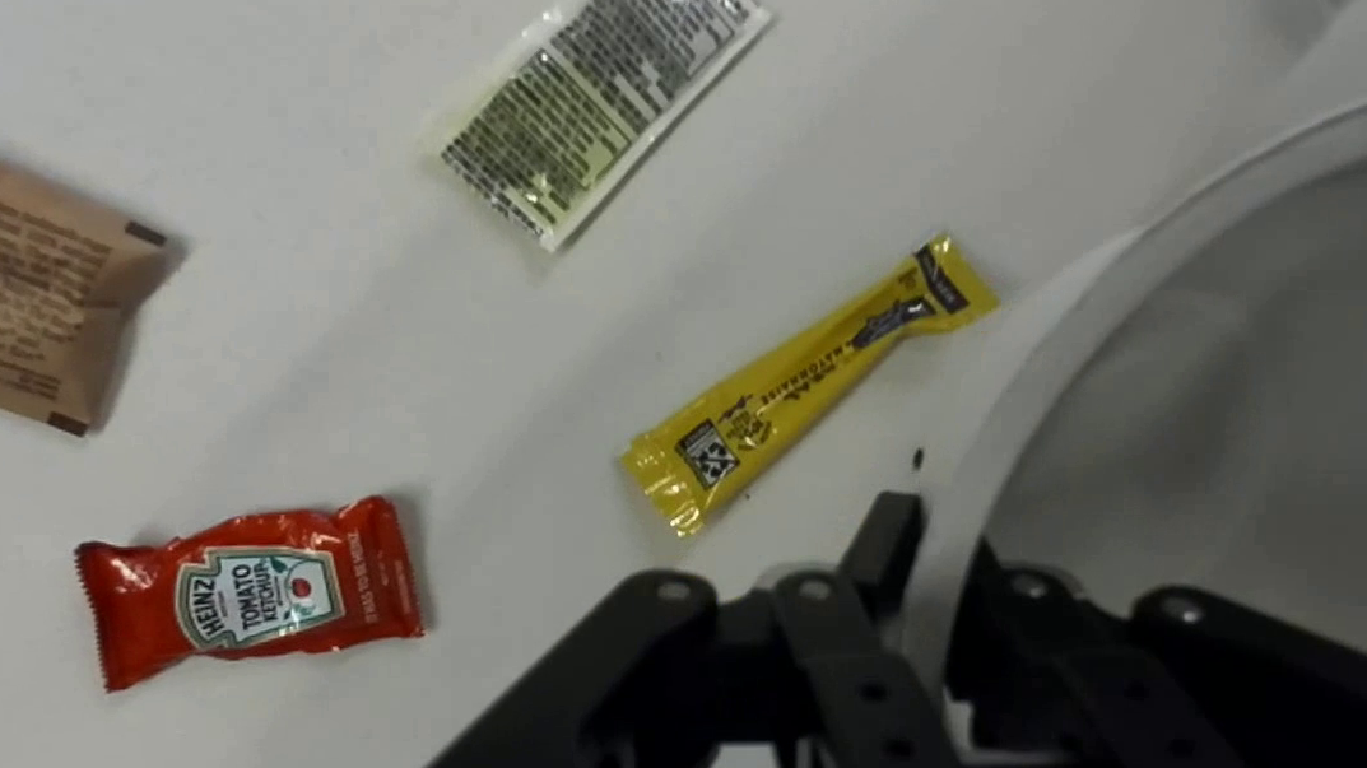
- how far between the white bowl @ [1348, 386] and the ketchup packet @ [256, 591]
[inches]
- 9.5 in
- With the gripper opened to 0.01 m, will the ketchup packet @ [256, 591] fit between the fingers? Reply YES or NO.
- NO
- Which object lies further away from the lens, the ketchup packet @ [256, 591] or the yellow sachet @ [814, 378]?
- The yellow sachet
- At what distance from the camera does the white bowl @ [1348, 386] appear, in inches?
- 7.3 in
